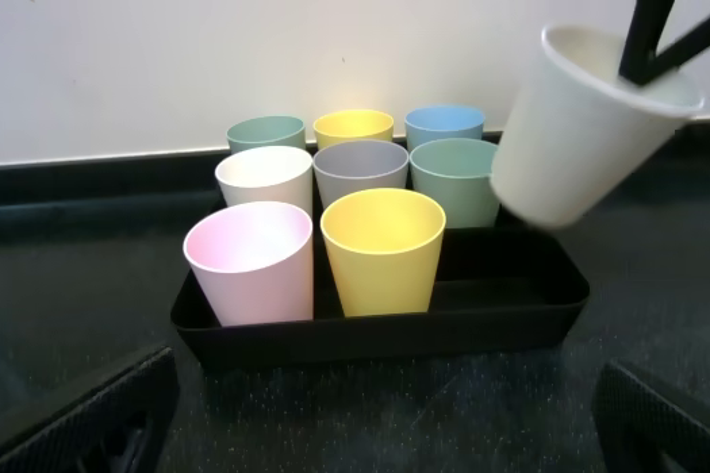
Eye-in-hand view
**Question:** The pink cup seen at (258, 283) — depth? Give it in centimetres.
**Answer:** About 25.0cm

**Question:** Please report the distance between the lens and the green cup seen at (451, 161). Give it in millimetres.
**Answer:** About 410mm

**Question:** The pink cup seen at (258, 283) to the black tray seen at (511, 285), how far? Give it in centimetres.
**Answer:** About 21.0cm

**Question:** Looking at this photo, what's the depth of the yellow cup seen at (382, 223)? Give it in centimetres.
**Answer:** About 32.8cm

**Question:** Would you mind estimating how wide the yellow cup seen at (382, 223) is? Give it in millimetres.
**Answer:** About 69mm

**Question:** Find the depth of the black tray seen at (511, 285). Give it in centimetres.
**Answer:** About 35.7cm

